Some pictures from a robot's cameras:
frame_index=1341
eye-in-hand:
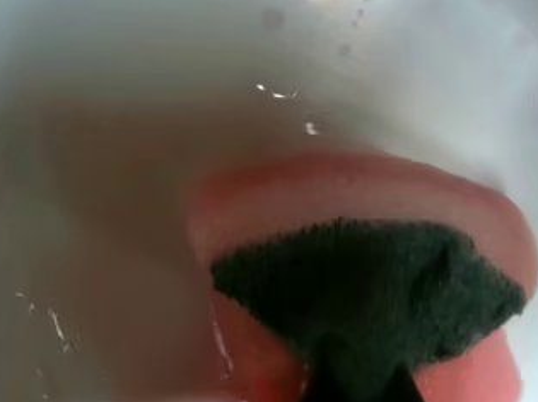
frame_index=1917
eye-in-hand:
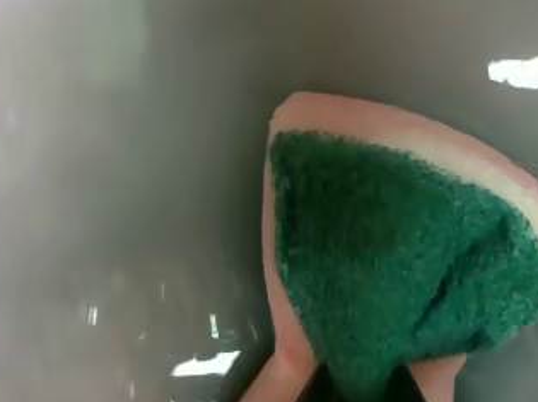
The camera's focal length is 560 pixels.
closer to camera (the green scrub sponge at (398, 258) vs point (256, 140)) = green scrub sponge at (398, 258)
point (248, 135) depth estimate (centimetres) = 10.7
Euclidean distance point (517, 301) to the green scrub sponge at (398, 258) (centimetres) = 2.4
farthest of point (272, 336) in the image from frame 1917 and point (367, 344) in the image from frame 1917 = point (272, 336) in the image from frame 1917
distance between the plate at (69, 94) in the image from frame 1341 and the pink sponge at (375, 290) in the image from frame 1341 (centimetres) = 5.5
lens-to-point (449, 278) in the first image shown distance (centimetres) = 9.0
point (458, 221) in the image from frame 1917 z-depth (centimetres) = 8.7
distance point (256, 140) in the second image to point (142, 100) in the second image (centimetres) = 2.3
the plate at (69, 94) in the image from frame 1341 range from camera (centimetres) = 8.7
